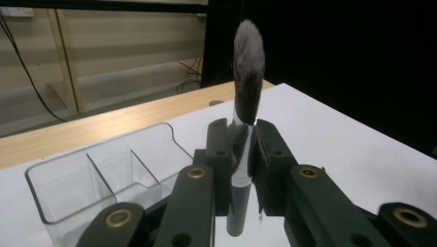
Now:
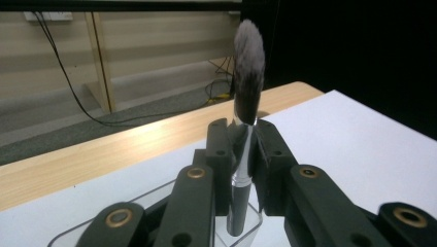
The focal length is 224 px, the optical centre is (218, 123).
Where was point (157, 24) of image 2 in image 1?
[125, 24]
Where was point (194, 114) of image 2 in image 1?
[156, 103]
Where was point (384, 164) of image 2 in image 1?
[316, 139]
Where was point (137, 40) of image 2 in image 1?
[105, 40]
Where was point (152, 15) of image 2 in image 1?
[119, 15]
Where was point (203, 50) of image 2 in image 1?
[173, 51]
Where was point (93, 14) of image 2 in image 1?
[56, 12]
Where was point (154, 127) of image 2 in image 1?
[118, 113]
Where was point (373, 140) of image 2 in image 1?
[310, 122]
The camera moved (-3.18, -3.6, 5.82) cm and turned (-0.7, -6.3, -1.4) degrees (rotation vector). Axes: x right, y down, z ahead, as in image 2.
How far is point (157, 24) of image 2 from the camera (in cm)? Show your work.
Match in image 1: (125, 24)
Lens distortion: small
Without the rotation = (125, 24) rotated by (0.7, 6.3, 1.4) degrees = (155, 23)
Disparity in x = 155 - 157 = -2 px, too small to triangulate
Estimated depth ≈ 133.1 cm
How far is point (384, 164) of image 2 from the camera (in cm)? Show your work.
Match in image 1: (316, 139)
Lens distortion: small
Without the rotation = (316, 139) rotated by (0.7, 6.3, 1.4) degrees = (346, 140)
Disparity in x = 346 - 384 = -38 px
Pixels from centre = 346 - 218 = 128 px
Depth = (focal length × move right - pixels from centre × move ahead) / disparity = (224 × (-3.18) - 128 × 5.82) / (-38) = (-712.32 - 744.96) / (-38) = -1457.28 / (-38) = 38.3 cm
